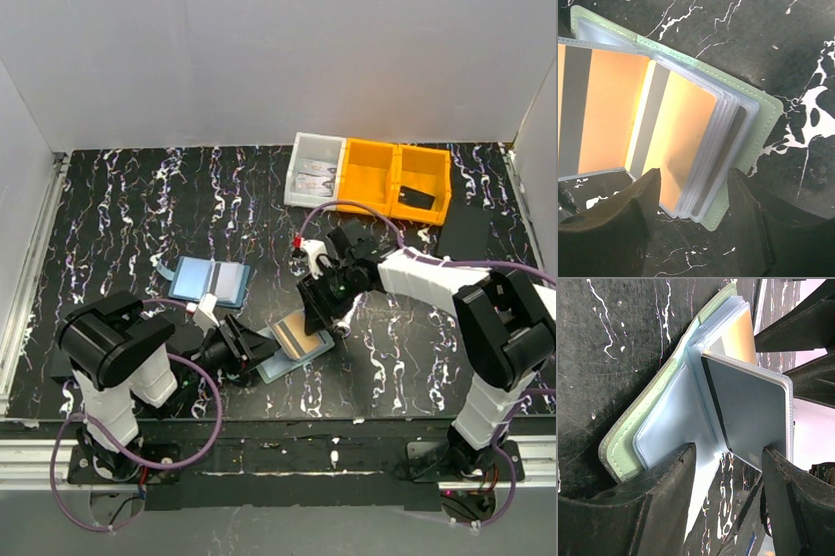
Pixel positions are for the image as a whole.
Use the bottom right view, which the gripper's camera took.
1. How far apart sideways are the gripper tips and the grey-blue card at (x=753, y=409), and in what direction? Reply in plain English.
About 0.014 m to the right, I think.
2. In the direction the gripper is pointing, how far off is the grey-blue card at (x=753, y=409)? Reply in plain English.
Roughly 0.007 m.
